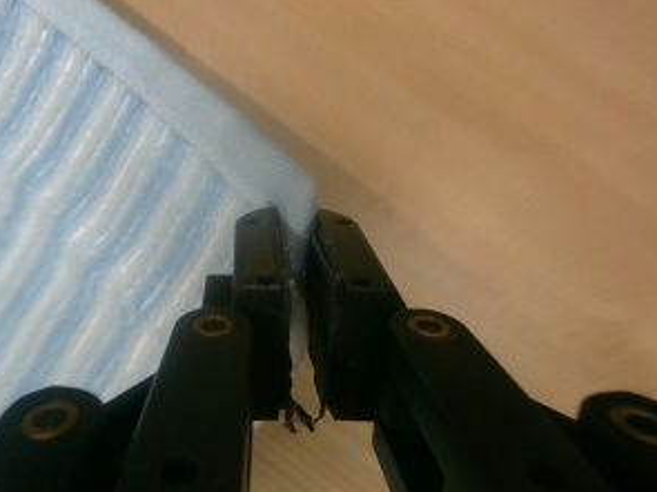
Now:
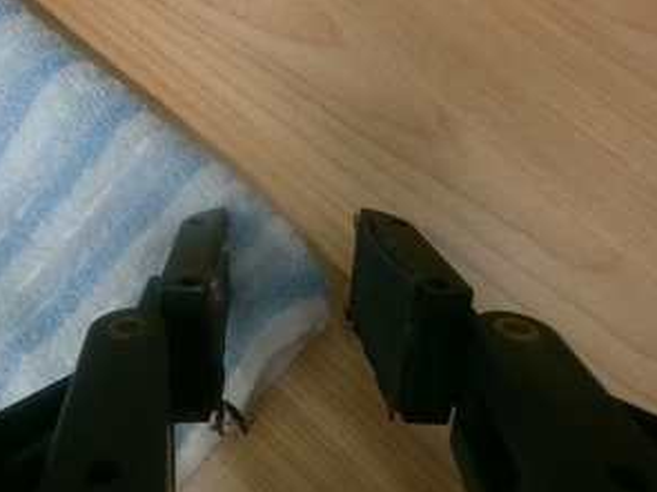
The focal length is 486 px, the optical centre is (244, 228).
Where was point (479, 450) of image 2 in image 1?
on the gripper
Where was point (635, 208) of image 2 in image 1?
hidden
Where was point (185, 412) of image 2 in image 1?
on the gripper
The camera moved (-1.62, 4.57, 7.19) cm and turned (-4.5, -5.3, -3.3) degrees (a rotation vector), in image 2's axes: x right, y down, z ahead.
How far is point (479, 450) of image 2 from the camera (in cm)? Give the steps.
Same point in image 1: it moves with the camera, so can't triangulate
Depth ~ 6.6 cm
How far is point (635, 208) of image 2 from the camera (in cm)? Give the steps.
Same point in image 1: hidden, so can't triangulate
Depth ~ 11.3 cm
